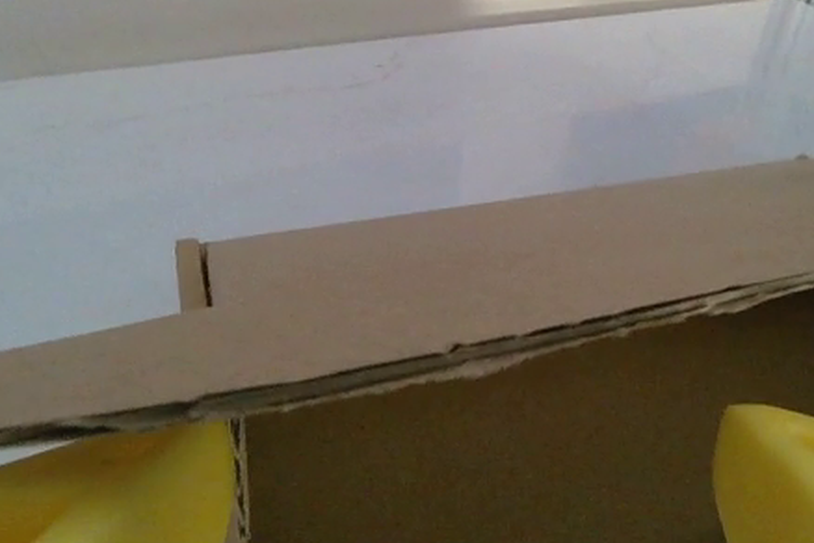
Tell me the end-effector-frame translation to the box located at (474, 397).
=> 0.002 metres to the right / 0.122 metres down / 0.140 metres forward
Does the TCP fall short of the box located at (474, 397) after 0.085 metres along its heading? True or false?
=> true
